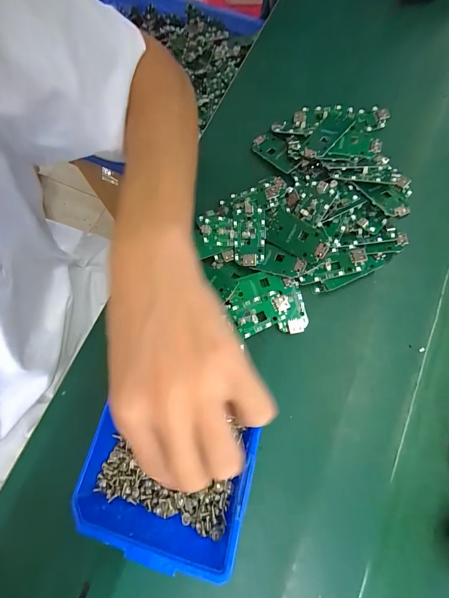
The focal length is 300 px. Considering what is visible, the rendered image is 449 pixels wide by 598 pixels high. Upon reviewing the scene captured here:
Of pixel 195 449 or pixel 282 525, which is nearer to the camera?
pixel 195 449

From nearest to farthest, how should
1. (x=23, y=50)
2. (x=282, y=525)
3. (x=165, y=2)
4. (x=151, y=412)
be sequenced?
(x=151, y=412) → (x=23, y=50) → (x=282, y=525) → (x=165, y=2)

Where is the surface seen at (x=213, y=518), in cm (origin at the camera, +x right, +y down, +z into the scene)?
(-0.8, 15.7, 21.6)

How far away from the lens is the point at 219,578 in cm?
18.1

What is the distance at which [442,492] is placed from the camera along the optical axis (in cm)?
24.2

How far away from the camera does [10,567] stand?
264 millimetres

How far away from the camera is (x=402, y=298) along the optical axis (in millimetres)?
278

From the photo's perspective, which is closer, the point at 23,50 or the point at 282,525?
the point at 23,50

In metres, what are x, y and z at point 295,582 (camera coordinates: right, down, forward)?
(0.053, 0.214, 0.227)

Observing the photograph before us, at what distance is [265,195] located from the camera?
31.2 cm

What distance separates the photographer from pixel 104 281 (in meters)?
0.45

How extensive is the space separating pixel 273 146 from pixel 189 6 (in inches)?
22.21

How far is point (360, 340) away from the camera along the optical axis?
27.4 cm

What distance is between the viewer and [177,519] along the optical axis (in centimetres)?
22.3

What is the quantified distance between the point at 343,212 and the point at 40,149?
259 millimetres

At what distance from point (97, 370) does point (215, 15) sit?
0.76 metres

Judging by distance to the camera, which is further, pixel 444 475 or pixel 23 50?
pixel 444 475

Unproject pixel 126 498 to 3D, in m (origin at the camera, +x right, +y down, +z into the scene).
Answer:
(-0.075, 0.152, 0.230)

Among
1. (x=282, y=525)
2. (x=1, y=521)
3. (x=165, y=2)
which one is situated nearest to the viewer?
(x=282, y=525)

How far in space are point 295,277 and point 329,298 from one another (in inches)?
1.52

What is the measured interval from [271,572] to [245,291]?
0.740ft

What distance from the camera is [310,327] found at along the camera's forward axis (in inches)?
11.06

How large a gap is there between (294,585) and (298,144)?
1.274 ft
